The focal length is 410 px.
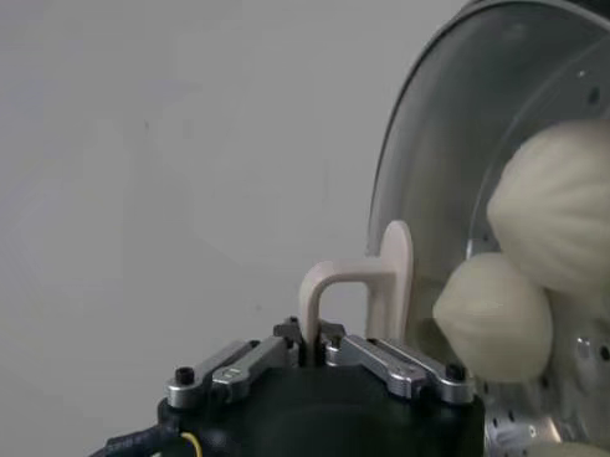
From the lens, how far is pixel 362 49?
1.586 feet

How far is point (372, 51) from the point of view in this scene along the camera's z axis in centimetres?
48.4

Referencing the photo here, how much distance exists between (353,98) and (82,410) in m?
0.544

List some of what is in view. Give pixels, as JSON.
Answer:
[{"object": "cover", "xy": [468, 138]}]

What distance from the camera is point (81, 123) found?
0.477 metres

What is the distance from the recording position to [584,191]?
0.172 m

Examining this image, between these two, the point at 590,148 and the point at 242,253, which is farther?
the point at 242,253

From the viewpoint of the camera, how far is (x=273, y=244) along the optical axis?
516 mm

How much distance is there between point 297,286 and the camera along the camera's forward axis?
52.7 centimetres

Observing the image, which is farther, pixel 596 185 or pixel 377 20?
pixel 377 20

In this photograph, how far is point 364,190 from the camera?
1.683 feet

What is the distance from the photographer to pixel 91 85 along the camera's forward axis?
47.0cm

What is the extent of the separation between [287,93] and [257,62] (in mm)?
50

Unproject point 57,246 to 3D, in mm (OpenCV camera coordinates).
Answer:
(-314, 23, 500)

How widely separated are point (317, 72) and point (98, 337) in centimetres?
43.6

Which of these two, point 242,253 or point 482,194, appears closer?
point 482,194

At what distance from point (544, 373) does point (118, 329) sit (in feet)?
1.573

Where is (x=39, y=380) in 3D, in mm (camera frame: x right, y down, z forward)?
(-358, 205, 526)
